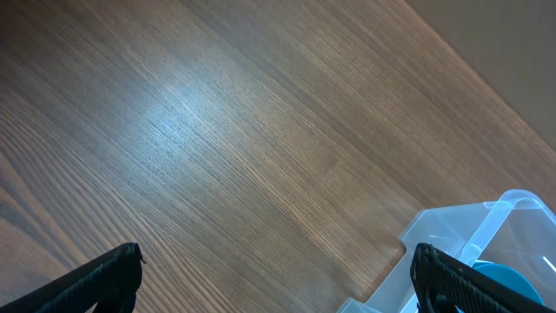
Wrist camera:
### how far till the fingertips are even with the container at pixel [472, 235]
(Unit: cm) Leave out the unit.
13.6

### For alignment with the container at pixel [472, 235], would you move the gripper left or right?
right

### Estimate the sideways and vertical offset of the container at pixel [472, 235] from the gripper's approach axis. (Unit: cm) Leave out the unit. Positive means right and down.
18.5, 11.2

